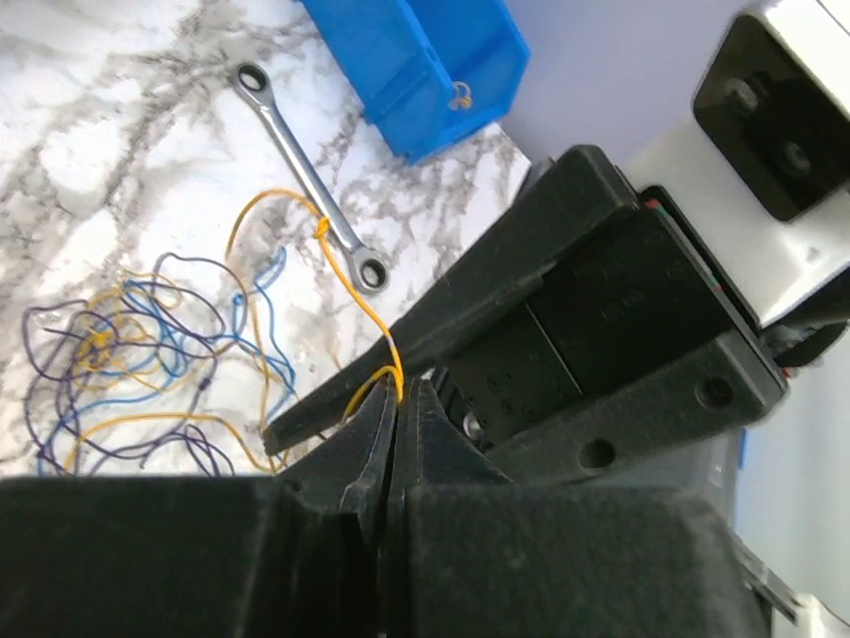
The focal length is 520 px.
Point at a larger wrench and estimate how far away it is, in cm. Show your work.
Position in the image: (367, 269)
Opposite edges: (242, 64), (379, 290)
Span in the image = √((379 - 242)² + (290 - 64)²) = 264 px
True span ≈ 23.1 cm
Distance = focal length × true span / span in the image = 520 × 23.1 / 264 = 45.5 cm
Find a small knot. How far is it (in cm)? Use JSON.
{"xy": [326, 225], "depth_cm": 47.7}
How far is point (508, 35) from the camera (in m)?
0.535
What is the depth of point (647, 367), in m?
0.144
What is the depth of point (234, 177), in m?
0.432
